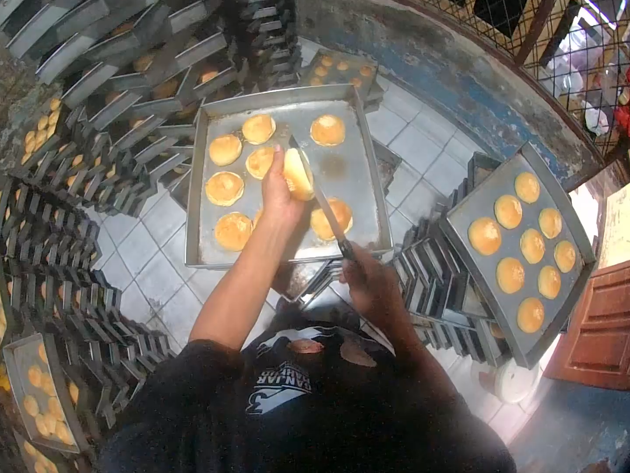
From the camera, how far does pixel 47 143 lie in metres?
0.725

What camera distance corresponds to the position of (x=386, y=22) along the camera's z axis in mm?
1260

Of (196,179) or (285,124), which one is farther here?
(285,124)

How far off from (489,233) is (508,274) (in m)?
0.112

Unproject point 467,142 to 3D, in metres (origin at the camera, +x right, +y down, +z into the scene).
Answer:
(1.077, -0.630, 1.574)

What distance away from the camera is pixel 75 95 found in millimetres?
402

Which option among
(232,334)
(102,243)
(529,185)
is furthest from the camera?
(102,243)

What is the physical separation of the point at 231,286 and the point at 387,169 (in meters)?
0.511

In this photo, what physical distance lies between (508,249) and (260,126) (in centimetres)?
71.3

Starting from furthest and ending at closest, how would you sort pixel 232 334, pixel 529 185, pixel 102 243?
pixel 102 243
pixel 529 185
pixel 232 334

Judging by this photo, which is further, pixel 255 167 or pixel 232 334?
pixel 255 167

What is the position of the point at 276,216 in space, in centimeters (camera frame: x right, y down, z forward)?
(-6.4, -3.3, 44.0)

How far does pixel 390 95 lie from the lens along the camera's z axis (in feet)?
5.550

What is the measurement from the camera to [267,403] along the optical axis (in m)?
0.211

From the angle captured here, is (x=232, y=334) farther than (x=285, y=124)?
No

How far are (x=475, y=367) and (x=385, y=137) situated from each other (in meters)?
1.576

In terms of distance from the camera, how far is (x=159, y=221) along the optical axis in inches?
62.74

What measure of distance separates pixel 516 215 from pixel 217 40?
919 millimetres

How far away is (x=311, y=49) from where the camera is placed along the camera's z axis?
1842 mm

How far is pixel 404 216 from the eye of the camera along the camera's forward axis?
153.7 centimetres

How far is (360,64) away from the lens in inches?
62.69

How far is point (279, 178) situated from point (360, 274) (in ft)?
0.681

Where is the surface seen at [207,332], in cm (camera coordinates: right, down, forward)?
(-15.8, 14.6, 36.4)
